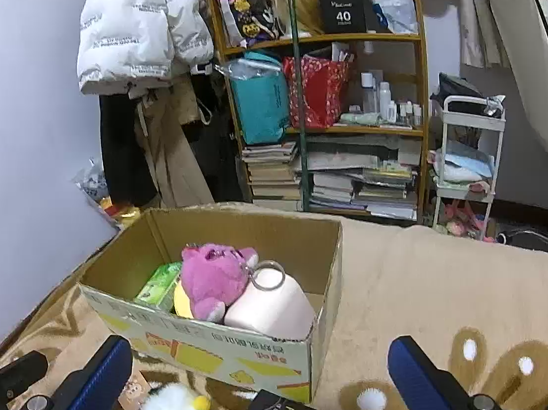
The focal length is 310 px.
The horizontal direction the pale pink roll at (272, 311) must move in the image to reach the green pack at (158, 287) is left.
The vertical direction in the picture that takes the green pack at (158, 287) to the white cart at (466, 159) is up.
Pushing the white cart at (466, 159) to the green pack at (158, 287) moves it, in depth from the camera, closer
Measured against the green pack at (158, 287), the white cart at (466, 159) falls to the right in the image.
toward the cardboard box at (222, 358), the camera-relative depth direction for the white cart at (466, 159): closer
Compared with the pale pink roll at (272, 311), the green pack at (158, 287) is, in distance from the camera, farther.
